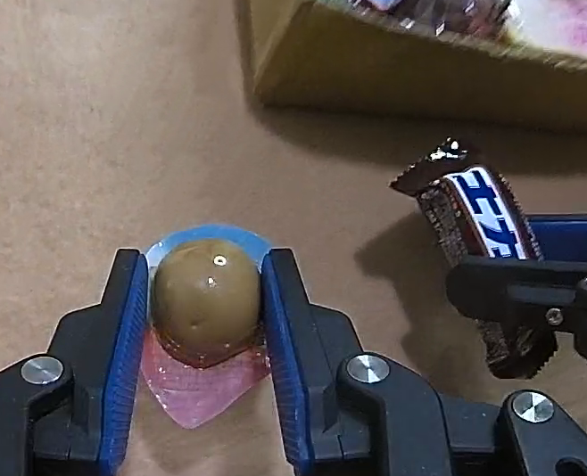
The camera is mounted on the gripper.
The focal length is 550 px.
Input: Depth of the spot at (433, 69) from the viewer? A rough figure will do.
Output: 18 cm
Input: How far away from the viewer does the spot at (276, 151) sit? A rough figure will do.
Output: 20 cm
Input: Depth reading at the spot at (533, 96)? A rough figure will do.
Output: 21 cm
